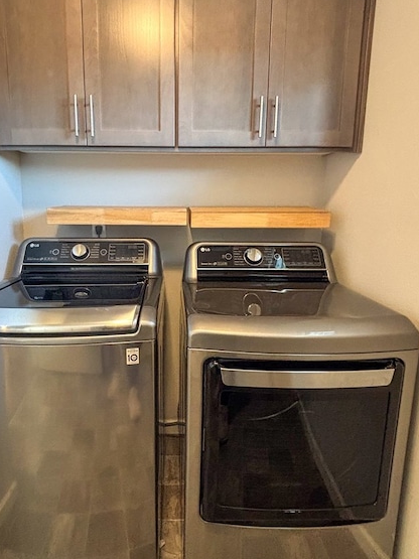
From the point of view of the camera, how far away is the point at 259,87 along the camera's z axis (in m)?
1.44

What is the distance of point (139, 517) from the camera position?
125 centimetres

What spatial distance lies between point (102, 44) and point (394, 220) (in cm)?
124

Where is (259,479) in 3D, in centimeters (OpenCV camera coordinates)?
(14, 60, 120)

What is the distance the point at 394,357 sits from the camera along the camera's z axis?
3.80 ft

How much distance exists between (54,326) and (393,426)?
105cm

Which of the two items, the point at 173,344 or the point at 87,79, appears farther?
the point at 173,344

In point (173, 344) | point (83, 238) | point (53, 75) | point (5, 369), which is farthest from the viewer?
point (173, 344)

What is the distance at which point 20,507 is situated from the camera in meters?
1.19

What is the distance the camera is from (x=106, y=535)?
1.25m

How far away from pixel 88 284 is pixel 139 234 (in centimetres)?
46

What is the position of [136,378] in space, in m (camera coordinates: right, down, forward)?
(-0.22, 0.29, 1.12)

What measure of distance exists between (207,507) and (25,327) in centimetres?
77

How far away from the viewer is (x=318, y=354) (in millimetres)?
1104

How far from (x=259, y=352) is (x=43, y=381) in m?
0.63

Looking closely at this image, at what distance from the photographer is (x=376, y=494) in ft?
4.13

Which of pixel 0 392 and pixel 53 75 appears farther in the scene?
pixel 53 75

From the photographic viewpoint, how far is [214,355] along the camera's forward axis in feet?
3.57

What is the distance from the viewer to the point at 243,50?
1400mm

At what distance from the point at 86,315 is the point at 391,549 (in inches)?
48.5

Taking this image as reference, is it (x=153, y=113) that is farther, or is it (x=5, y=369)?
(x=153, y=113)

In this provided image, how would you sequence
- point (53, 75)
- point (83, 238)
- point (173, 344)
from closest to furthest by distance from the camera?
point (53, 75) → point (83, 238) → point (173, 344)

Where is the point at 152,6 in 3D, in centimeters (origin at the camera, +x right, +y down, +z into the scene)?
(-21, -102, 133)
